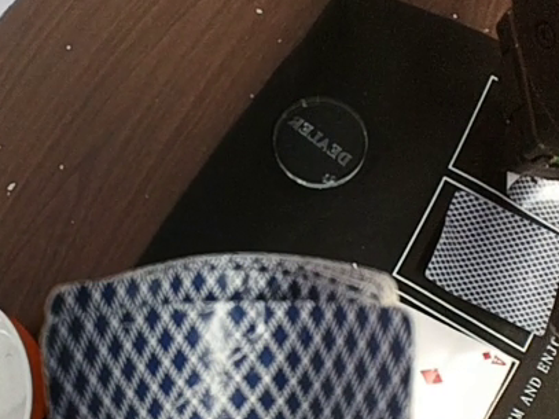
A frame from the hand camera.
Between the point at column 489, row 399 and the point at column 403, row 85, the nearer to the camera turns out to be the point at column 489, row 399.
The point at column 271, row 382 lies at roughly 4.9 centimetres from the camera.
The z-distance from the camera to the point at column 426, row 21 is 29.9 centimetres.
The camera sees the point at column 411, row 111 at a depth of 29.2 centimetres.
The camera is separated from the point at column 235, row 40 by 34.0 centimetres.
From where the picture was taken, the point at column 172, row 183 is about 31.5 centimetres away.
